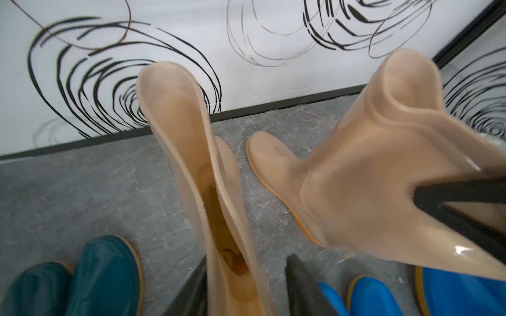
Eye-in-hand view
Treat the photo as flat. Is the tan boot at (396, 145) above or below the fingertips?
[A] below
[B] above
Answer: [B]
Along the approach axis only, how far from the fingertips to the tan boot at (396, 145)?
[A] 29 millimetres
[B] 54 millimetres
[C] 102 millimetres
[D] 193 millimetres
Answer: [B]
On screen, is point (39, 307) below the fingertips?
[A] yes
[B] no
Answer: [A]
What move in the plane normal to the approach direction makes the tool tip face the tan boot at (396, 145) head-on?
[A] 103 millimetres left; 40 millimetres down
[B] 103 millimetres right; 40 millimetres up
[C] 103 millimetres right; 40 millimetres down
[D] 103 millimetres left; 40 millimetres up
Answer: [B]
